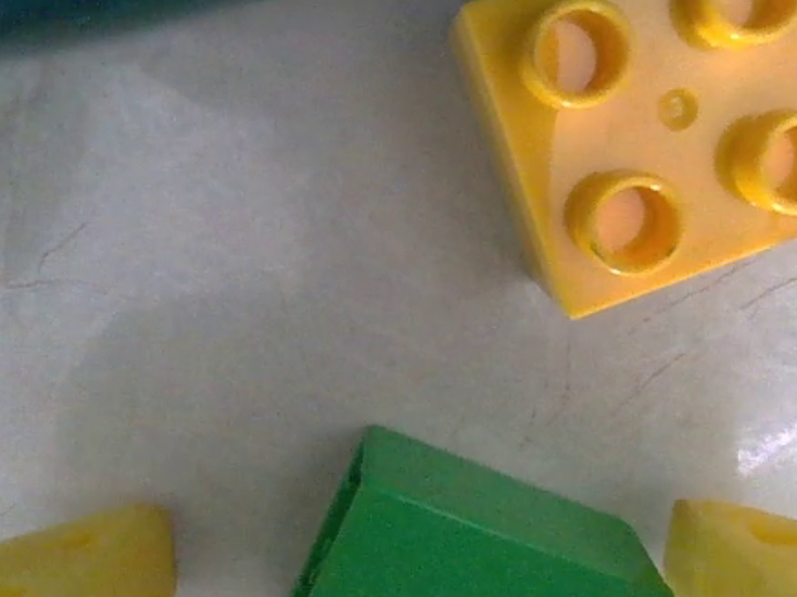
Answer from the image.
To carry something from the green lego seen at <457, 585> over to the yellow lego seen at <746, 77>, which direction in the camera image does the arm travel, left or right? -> right
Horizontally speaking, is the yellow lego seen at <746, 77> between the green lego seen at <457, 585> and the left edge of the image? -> no
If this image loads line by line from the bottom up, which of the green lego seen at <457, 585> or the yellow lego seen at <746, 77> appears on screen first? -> the green lego
